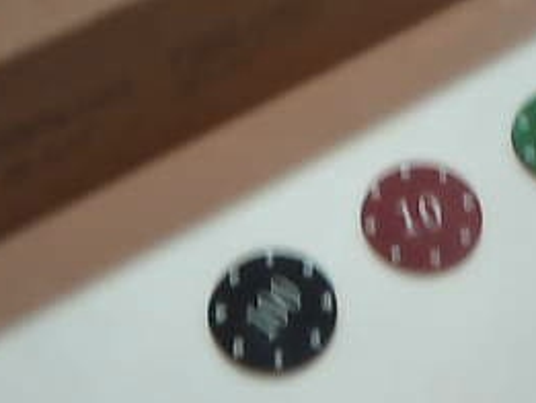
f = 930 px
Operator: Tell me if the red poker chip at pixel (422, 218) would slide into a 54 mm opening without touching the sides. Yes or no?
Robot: yes
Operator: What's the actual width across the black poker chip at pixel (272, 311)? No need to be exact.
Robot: about 37 mm
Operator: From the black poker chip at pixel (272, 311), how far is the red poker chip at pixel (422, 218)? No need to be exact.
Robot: about 56 mm
